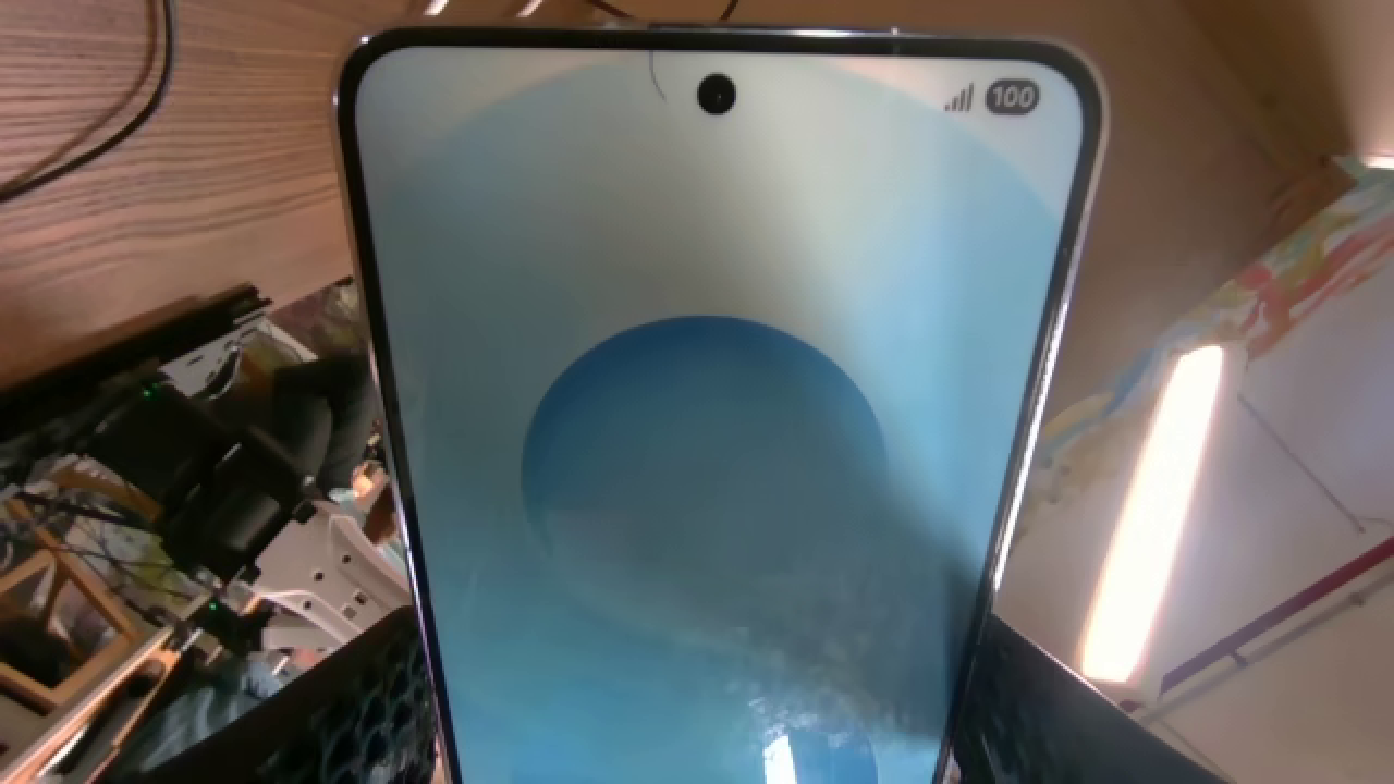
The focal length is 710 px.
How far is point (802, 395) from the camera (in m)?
0.076
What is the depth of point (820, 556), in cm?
8.3
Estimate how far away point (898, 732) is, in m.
0.093
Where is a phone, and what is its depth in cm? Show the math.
Position in the image: (719, 231)
Edge pixels: (384, 406), (1040, 406)
Size in the image = 1040 - 384 = 656 px
Actual size ≈ 7.0 cm
Distance = focal length · actual size / size in the image = 710 · 7.0 / 656 = 7.6 cm
